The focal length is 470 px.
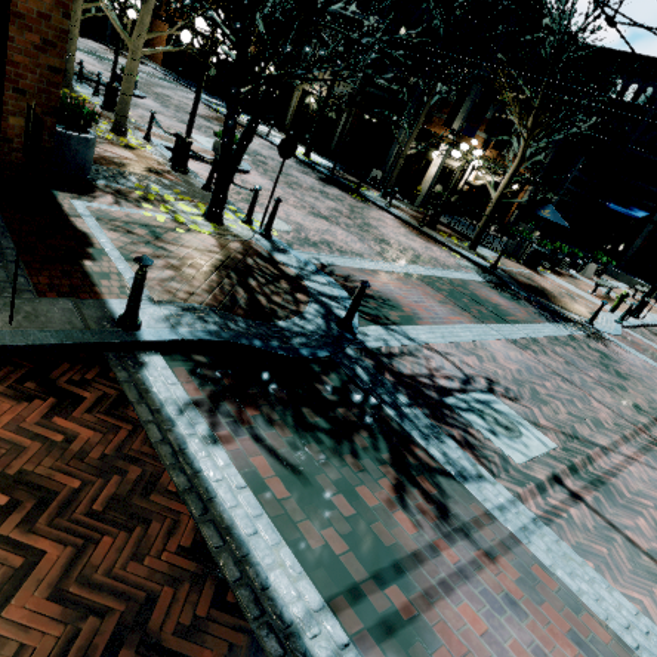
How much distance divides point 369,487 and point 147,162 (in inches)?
415

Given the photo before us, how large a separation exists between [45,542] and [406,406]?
4616 millimetres

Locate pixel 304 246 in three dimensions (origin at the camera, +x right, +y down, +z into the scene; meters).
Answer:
(-0.62, -1.95, 11.29)

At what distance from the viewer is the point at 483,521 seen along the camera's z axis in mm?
5028

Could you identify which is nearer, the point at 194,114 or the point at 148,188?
the point at 148,188

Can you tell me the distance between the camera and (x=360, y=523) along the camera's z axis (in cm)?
426

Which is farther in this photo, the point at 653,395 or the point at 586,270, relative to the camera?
the point at 586,270

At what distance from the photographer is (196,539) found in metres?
3.42

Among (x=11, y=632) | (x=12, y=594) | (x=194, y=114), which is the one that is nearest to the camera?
(x=11, y=632)

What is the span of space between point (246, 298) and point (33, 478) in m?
4.46

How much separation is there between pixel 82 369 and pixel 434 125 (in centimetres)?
2396

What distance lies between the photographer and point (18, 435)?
11.6 feet

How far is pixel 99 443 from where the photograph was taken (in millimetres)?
3801

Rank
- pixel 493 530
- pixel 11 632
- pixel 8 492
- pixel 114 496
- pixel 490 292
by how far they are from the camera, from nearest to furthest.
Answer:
pixel 11 632 → pixel 8 492 → pixel 114 496 → pixel 493 530 → pixel 490 292

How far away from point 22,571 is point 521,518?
481 centimetres

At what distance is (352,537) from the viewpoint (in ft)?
13.4

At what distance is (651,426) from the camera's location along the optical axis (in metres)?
9.89

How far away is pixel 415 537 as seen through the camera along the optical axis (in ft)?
14.4

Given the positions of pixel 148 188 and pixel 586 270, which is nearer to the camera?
pixel 148 188

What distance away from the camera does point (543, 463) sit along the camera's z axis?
22.0 feet

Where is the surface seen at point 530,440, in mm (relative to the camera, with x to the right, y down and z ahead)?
(2915, 1636, 7148)

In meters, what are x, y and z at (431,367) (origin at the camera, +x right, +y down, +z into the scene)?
(1.67, 0.65, 8.02)

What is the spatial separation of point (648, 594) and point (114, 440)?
5598 millimetres
